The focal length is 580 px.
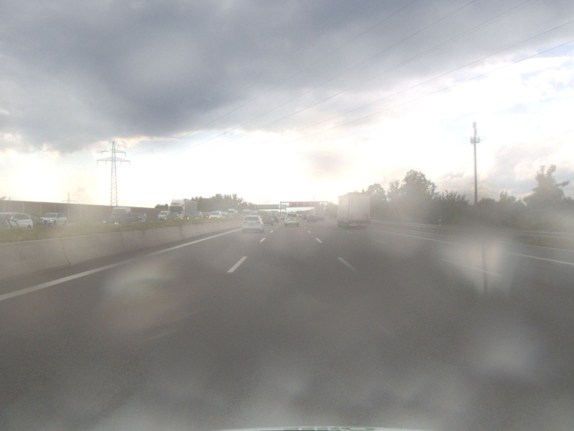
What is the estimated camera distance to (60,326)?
26.6 feet

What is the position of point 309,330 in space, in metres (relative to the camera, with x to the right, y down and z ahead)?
(0.31, 1.49, 7.89)

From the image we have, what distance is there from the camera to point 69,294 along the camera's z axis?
37.2ft

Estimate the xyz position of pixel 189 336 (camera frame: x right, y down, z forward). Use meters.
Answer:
(-1.24, 1.46, 7.40)

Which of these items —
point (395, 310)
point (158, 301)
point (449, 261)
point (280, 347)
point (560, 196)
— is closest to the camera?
point (280, 347)

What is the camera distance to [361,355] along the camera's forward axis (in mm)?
6451

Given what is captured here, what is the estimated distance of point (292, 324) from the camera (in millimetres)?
8197

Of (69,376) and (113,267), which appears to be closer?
(69,376)

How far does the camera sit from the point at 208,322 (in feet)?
27.6

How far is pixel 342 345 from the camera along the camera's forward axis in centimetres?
698

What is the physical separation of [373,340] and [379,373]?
5.04 feet

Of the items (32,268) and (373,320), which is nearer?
(373,320)

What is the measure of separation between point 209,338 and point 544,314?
17.4 feet

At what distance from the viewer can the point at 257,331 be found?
7678 mm

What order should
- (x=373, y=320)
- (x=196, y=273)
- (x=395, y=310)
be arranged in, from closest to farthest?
(x=373, y=320) < (x=395, y=310) < (x=196, y=273)

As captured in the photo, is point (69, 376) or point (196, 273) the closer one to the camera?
point (69, 376)

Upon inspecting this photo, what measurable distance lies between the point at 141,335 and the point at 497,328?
15.9 ft

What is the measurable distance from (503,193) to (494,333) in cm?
5072

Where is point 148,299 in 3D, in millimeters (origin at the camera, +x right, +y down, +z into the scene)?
(-2526, 1463, 10646)

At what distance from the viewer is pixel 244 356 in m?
6.47

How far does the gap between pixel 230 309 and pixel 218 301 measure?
838mm

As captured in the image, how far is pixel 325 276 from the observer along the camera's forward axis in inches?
582

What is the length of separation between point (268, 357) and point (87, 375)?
6.04 ft
